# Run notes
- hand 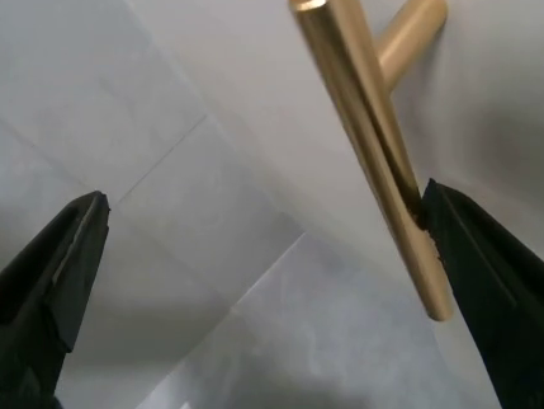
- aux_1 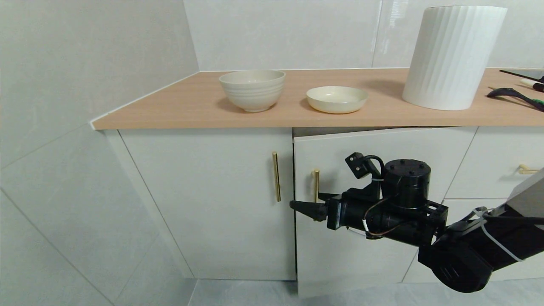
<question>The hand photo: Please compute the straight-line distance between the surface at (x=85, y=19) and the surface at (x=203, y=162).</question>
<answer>Looks like 26.6 centimeters.</answer>
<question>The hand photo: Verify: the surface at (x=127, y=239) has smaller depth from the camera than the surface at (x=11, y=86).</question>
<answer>No</answer>
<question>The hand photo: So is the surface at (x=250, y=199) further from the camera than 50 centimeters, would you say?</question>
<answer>Yes</answer>
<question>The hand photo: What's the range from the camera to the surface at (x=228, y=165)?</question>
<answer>It's roughly 69.6 centimeters from the lens.</answer>
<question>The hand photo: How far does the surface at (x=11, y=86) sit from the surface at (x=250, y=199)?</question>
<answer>Roughly 41.7 centimeters.</answer>
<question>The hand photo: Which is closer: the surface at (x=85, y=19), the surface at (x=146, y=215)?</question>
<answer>Looks like the surface at (x=85, y=19).</answer>
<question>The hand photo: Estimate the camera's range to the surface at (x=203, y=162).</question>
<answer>Roughly 66.5 centimeters from the viewpoint.</answer>
